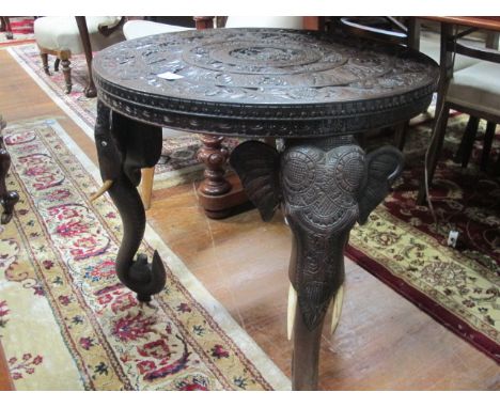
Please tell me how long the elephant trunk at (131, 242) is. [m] 0.31
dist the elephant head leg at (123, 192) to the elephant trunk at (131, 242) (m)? 0.16
